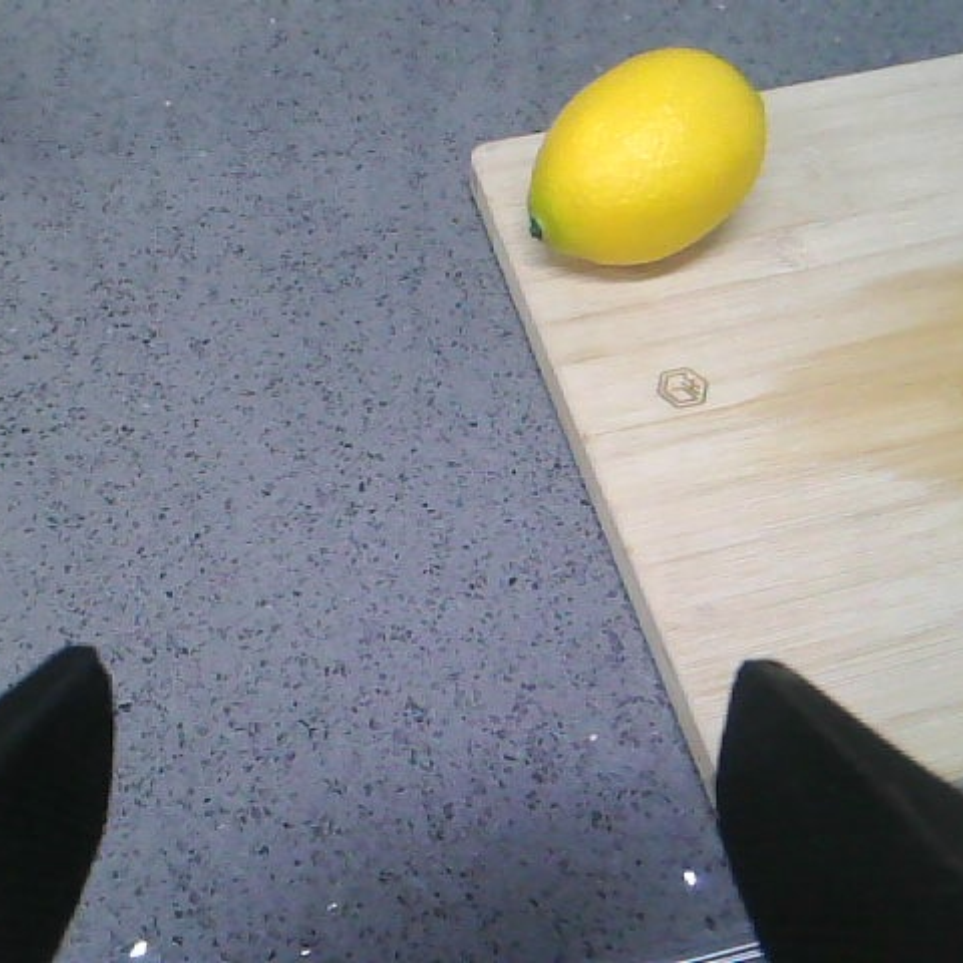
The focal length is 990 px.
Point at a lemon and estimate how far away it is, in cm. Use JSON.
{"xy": [653, 151], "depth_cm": 31.6}
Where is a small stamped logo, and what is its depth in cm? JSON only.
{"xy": [685, 386], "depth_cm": 33.1}
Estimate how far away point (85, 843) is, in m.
0.103
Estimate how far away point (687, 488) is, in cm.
31.0
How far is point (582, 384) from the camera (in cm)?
33.2
